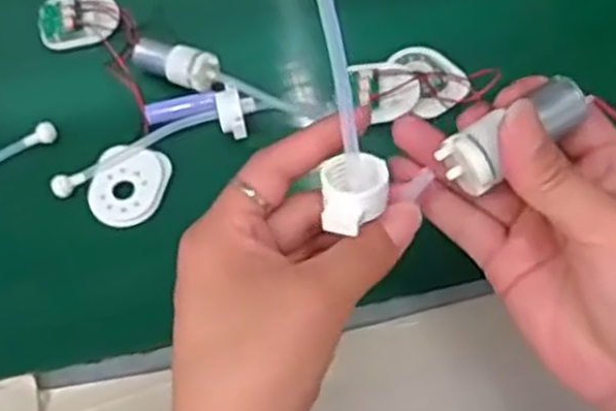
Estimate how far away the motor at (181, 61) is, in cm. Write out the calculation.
Edge pixels: (132, 51), (221, 77)
Real size ≈ 6.4 cm
Size in pixels = √((221 − 132)² + (77 − 51)²) = 93 px
Focal length ≈ 810 px
Depth = focal length × real size / size in pixels = 810 × 6.4 / 93 = 55.7 cm
